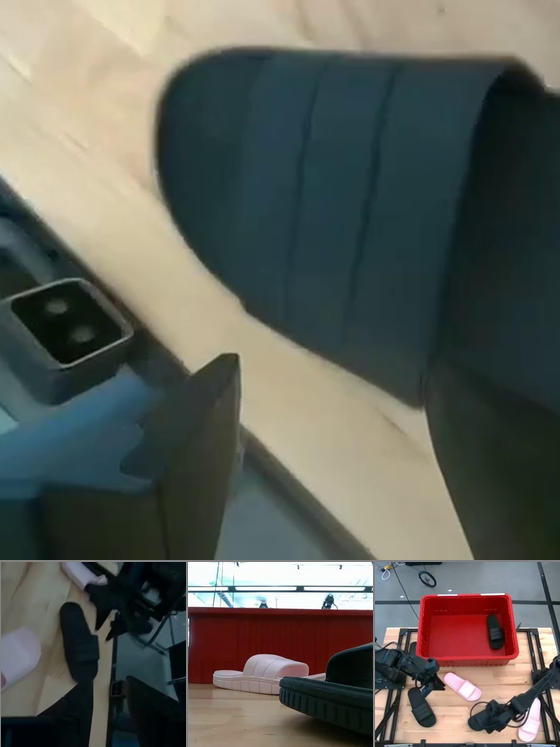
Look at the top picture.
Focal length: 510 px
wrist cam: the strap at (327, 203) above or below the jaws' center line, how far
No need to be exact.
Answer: Up 3 centimeters
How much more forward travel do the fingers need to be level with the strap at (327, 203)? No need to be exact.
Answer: 4 centimeters
